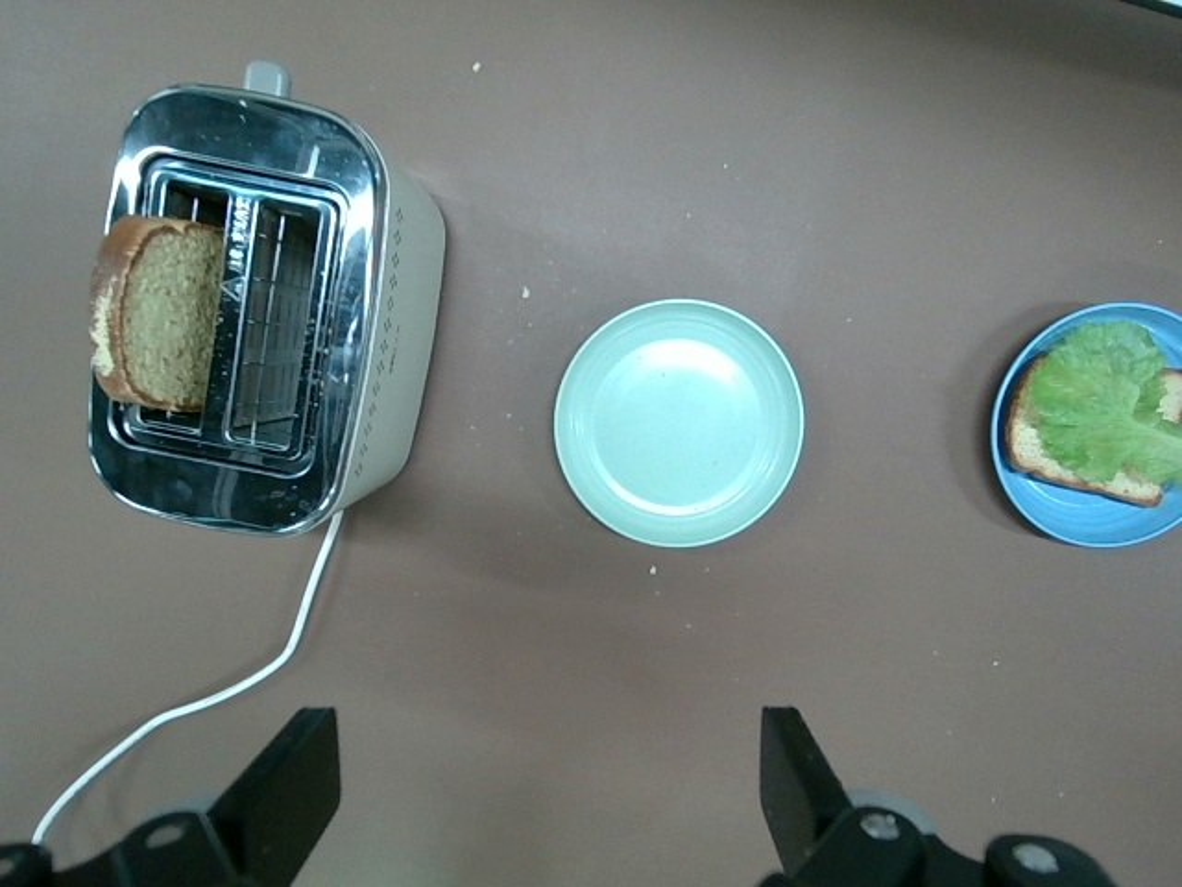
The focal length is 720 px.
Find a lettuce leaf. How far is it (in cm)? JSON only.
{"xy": [1097, 388], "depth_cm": 55.5}
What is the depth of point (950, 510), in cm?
60.4
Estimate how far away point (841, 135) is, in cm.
56.5
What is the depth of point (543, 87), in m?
0.56
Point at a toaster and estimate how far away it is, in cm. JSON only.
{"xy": [301, 429], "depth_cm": 41.1}
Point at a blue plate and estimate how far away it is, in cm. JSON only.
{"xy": [678, 407], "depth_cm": 58.5}
